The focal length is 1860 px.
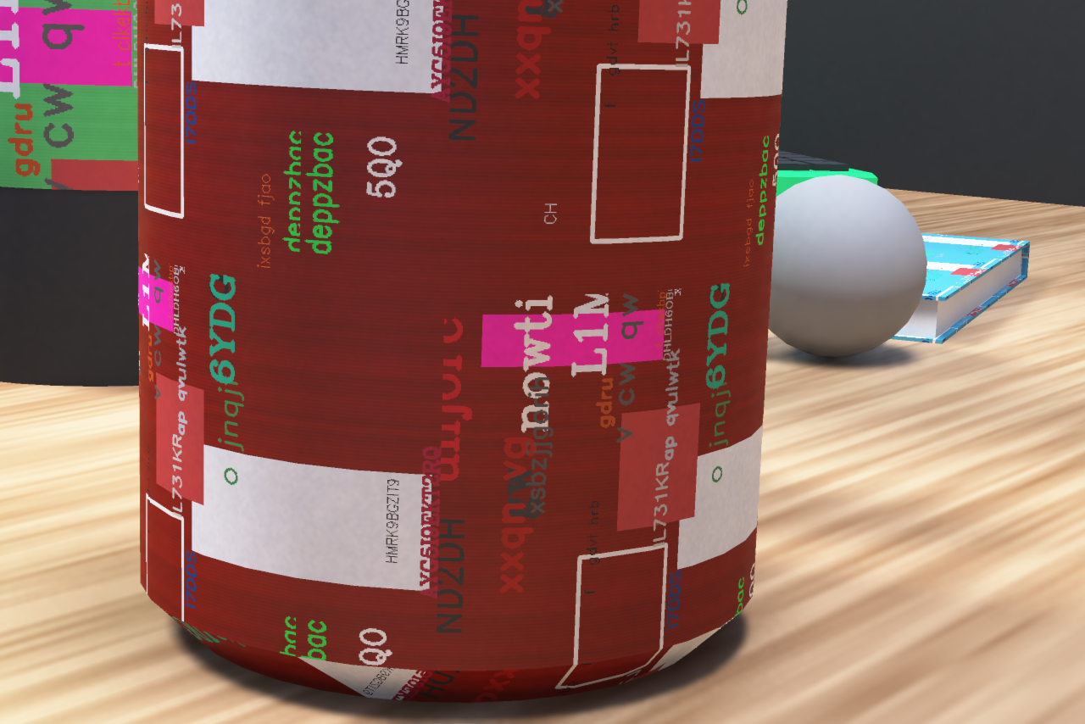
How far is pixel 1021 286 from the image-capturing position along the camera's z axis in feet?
1.896

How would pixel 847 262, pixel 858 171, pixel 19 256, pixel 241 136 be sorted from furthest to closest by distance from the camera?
1. pixel 858 171
2. pixel 847 262
3. pixel 19 256
4. pixel 241 136

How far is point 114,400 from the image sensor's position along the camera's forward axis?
36.8cm

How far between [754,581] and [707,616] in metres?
0.043

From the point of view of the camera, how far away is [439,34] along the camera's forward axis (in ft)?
0.634

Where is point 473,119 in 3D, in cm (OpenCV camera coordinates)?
(-0.7, -2.5, 19.5)

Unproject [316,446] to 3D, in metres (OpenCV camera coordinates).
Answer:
(-0.025, 0.009, 0.204)

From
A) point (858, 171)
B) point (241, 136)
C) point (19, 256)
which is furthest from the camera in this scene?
point (858, 171)

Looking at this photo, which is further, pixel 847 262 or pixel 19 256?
pixel 847 262

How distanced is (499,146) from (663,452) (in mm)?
40

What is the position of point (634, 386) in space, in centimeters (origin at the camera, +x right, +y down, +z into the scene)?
(1.0, 0.3, 20.7)

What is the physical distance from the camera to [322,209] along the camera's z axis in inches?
7.83

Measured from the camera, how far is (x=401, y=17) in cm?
19.3

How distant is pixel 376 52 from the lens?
194 millimetres

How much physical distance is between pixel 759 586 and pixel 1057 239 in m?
0.486

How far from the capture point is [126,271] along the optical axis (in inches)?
14.85

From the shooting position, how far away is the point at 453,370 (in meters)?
0.200

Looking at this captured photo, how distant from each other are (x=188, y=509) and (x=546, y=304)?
0.050 meters

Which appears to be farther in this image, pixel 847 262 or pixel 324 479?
pixel 847 262

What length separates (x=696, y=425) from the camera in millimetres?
214

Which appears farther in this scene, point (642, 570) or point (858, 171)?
point (858, 171)

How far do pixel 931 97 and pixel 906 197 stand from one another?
0.193 ft
